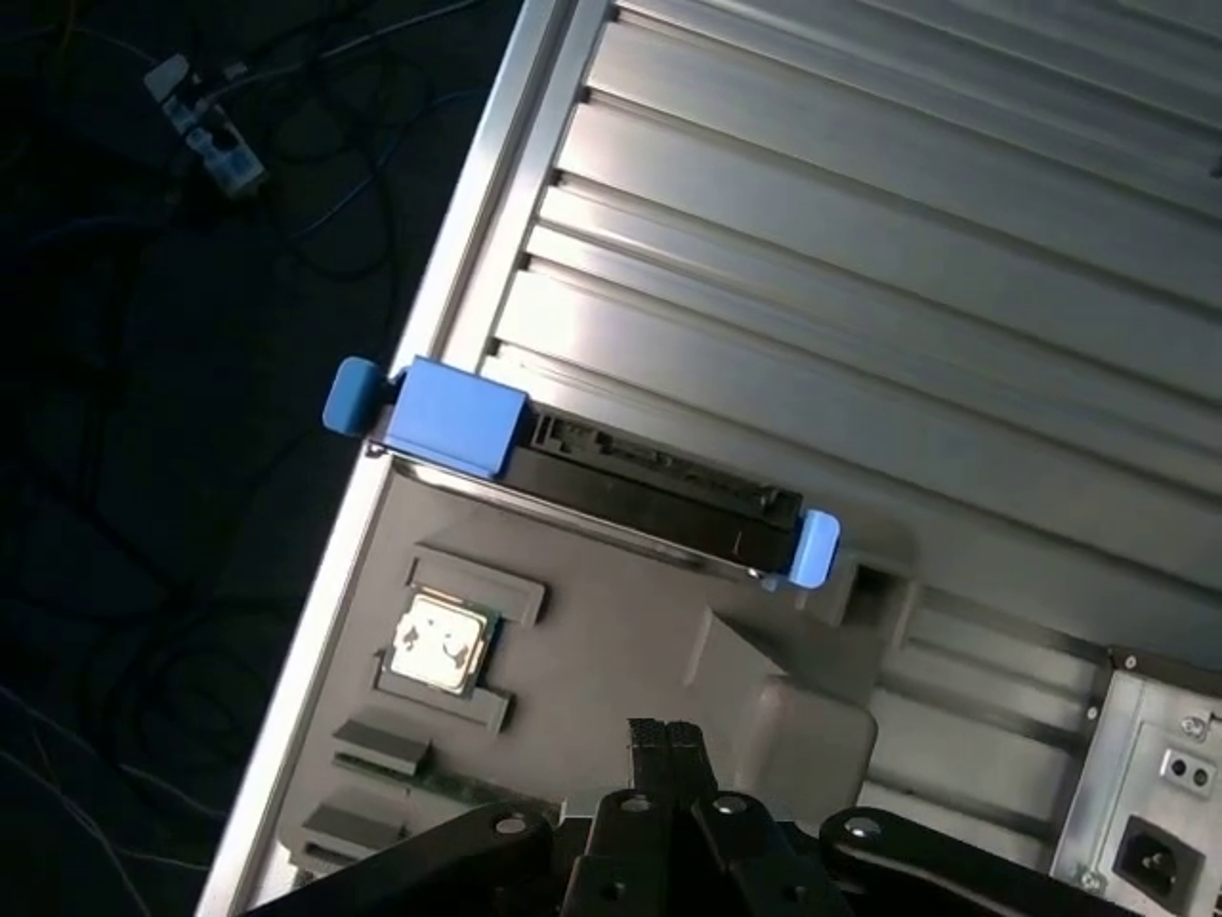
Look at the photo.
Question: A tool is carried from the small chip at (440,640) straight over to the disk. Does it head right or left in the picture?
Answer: right

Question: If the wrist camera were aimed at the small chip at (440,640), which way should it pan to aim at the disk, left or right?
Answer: right

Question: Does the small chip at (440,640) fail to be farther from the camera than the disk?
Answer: no

